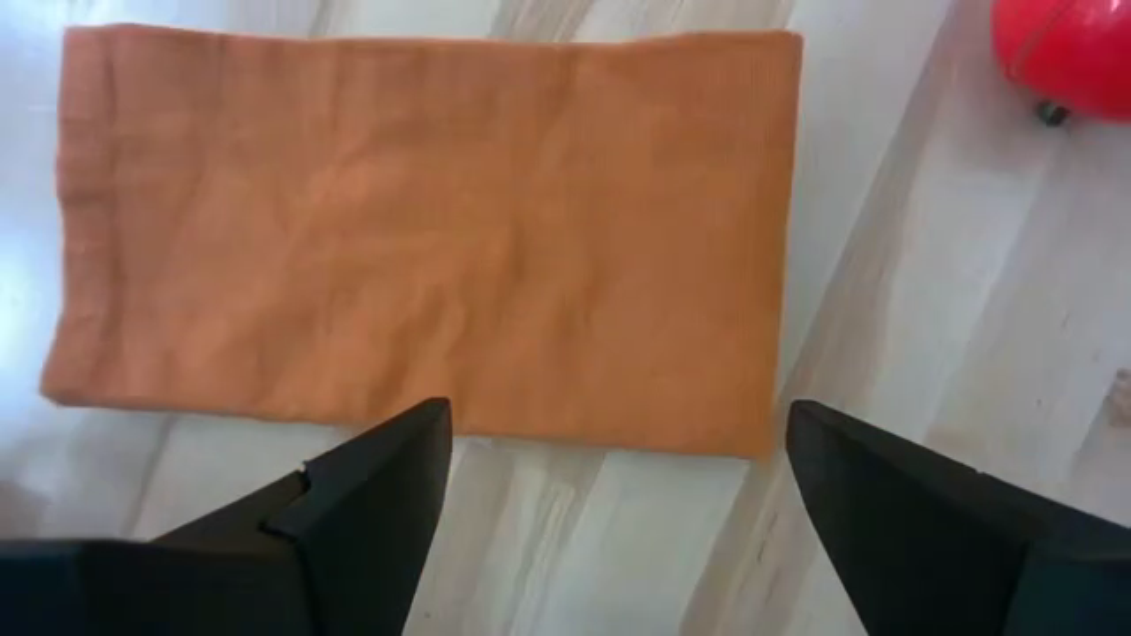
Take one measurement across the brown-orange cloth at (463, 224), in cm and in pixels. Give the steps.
Real size ≈ 22.4 cm
Edge pixels: (61, 199), (784, 245)
Apparent size = √((784 − 61)² + (245 − 199)²) = 724 px
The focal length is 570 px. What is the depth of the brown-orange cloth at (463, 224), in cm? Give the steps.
Distance = focal length × real size / apparent size = 570 × 22.4 / 724 = 17.6 cm
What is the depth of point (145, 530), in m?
0.201
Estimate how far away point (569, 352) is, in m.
0.177
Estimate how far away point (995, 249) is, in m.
0.176
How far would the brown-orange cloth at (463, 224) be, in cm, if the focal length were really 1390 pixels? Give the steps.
Distance = focal length × real size / apparent size = 1390 × 22.4 / 724 = 43.0 cm
